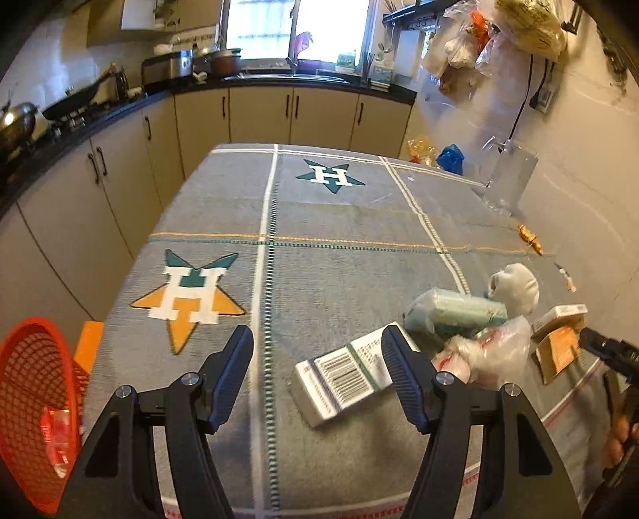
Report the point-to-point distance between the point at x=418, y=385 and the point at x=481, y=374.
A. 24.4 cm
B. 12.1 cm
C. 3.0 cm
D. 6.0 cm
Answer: B
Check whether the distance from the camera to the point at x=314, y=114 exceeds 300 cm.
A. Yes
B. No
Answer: B
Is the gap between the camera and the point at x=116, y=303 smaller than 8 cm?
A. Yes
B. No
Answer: B
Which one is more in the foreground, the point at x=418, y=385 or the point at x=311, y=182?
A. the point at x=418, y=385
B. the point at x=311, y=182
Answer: A
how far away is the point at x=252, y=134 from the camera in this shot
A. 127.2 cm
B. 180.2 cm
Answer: A
